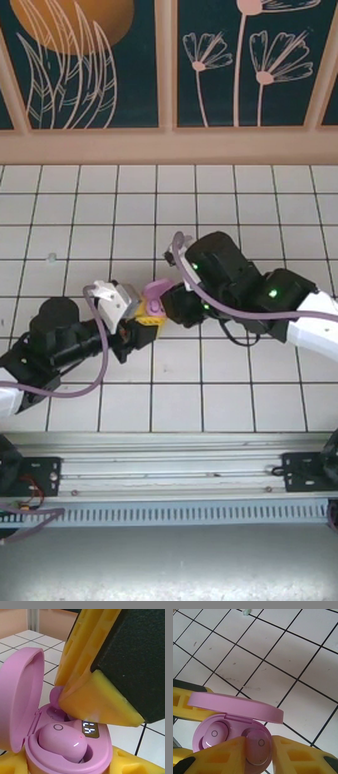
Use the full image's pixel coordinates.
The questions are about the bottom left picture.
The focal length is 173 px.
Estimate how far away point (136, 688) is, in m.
0.064
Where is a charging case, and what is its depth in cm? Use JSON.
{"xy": [72, 767], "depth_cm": 6.4}
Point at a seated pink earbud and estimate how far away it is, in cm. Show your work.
Location: (64, 741)
Opposite edges: (40, 730), (85, 751)
Span in pixels = √((85 - 40)² + (751 - 730)²) = 50 px
Real span ≈ 2.1 cm
Distance from the camera = focal length · real span / span in pixels = 173 · 2.1 / 50 = 7.3 cm
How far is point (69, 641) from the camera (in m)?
0.112
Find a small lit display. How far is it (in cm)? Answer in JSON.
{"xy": [89, 728], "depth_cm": 8.7}
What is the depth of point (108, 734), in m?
0.084
